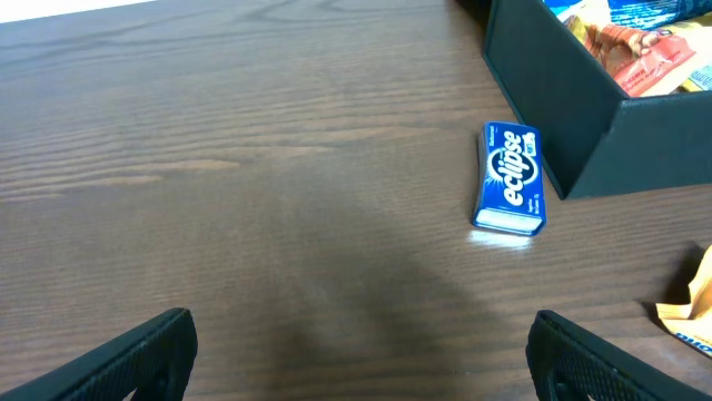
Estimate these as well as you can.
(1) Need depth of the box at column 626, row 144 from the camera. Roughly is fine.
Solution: About 197 mm
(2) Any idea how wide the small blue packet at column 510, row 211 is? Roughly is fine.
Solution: About 37 mm
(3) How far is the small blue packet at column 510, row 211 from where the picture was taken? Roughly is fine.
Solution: About 210 mm
